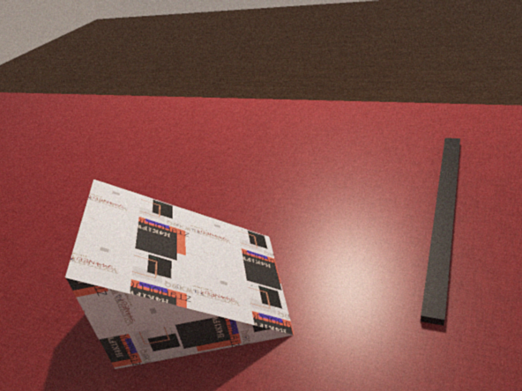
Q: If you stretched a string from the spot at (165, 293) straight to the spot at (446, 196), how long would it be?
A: ~238mm.
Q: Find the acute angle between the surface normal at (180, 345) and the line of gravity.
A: ~90°.
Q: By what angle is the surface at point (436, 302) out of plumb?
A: ~90°.
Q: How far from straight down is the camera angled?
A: ~57°.
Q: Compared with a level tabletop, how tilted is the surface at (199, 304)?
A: ~35°.
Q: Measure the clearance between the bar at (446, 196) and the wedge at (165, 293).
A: ~77mm.
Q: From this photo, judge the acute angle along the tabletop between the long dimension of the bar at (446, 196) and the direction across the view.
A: ~70°.
